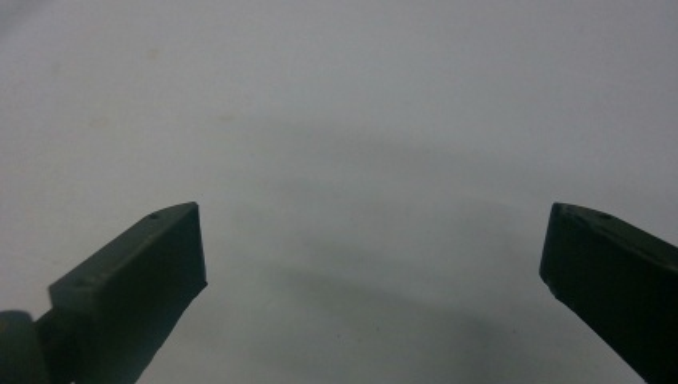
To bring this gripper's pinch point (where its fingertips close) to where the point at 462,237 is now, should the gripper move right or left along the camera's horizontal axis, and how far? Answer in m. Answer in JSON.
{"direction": "right", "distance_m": 0.039}

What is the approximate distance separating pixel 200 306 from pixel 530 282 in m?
0.121

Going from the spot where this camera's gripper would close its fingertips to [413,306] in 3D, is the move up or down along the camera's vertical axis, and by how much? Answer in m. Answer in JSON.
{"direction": "down", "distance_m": 0.035}

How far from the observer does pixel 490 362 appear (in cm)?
11.6

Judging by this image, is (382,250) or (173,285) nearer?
(173,285)

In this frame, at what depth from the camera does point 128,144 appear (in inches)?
6.24

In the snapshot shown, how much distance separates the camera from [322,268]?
13.2 cm

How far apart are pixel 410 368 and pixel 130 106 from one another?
169mm

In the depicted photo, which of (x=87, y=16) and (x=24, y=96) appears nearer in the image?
(x=24, y=96)

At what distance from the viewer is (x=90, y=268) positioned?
60mm

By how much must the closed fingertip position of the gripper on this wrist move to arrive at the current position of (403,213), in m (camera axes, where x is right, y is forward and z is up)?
(0.017, 0.027, -0.002)

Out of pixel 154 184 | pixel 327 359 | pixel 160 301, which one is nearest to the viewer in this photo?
pixel 160 301

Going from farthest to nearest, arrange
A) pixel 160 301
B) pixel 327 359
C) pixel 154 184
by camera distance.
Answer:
pixel 154 184, pixel 327 359, pixel 160 301

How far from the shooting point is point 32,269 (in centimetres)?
13.7

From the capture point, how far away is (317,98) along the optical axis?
0.166 meters

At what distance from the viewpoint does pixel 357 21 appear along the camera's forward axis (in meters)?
0.186

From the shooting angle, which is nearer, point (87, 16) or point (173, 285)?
point (173, 285)

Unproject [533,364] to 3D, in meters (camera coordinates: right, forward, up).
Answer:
(0.065, 0.115, -0.058)

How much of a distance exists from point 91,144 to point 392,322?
15.3 cm

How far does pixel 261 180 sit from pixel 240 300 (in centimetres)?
5.0

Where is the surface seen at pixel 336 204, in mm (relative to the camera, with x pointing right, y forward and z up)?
(-1, 143, -5)

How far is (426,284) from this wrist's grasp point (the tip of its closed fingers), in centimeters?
3.9

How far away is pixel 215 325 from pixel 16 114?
14.2cm

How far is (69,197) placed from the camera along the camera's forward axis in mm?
149

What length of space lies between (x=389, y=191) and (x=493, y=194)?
0.042m

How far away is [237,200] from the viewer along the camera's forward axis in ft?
0.477

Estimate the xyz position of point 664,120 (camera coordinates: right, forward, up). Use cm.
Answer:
(14.5, 15.3, 3.1)
